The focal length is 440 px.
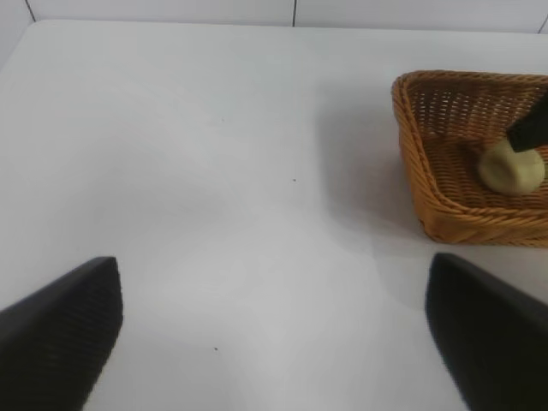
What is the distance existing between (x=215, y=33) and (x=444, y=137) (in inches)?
14.13

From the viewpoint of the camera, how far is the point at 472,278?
0.102 m

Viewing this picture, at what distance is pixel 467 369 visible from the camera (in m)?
0.104

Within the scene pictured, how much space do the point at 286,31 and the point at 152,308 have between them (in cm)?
46.6

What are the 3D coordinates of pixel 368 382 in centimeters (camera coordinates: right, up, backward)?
(7.1, -15.0, -35.3)

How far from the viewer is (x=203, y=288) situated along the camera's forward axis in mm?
395

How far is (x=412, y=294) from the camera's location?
15.97 inches

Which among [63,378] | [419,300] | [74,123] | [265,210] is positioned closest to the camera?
[63,378]

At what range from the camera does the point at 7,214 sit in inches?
16.94

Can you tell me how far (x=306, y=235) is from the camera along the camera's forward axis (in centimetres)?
43.9

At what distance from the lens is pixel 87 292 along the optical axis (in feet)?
0.340

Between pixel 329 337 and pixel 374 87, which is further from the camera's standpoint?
pixel 374 87

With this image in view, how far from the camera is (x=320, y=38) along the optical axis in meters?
0.665

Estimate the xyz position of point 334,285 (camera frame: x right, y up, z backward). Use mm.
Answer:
(50, -84, -406)

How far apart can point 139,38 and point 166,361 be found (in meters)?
0.460

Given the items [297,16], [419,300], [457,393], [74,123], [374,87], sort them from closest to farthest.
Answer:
[457,393]
[419,300]
[74,123]
[374,87]
[297,16]

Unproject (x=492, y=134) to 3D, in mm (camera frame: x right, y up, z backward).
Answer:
(250, 70, -523)

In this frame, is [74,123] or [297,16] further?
[297,16]

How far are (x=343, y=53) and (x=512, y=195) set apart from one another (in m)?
0.311

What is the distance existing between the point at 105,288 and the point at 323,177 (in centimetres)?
39.0

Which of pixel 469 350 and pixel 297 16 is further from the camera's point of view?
pixel 297 16

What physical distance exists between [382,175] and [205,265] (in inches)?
8.73

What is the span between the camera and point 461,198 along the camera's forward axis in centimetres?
46.1
